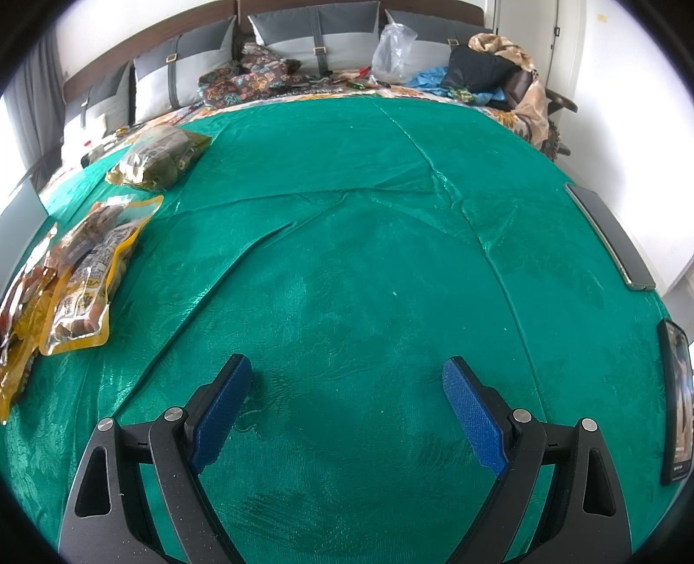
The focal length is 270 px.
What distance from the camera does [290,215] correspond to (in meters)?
0.187

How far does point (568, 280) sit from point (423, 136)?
0.244m

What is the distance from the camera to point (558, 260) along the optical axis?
0.532 feet

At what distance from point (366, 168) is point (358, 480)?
23.8 centimetres

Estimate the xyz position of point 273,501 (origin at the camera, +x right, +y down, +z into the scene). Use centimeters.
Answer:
(-2.9, 8.9, 8.2)

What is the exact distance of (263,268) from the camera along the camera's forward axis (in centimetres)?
15.7

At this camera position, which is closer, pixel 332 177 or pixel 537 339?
pixel 537 339

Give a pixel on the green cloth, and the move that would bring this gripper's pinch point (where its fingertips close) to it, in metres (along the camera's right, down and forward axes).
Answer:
[369, 260], offset (0.015, -0.054, 0.031)

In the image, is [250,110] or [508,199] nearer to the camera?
[508,199]

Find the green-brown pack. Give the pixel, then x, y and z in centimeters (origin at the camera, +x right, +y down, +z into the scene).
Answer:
(160, 156), at (-18.4, -13.3, 19.8)

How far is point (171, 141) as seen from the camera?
216mm

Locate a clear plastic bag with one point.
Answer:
[392, 52]

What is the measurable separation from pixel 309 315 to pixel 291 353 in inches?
0.91

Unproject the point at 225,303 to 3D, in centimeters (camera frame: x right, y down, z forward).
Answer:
(-6.7, 0.9, 14.2)

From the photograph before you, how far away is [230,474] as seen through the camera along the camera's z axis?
3.47 inches

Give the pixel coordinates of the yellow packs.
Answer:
(87,277)

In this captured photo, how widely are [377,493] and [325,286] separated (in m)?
0.109

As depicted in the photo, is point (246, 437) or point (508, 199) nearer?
point (246, 437)

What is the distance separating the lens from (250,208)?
0.641ft

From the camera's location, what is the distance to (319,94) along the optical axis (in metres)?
0.703

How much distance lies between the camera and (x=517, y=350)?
0.398 ft
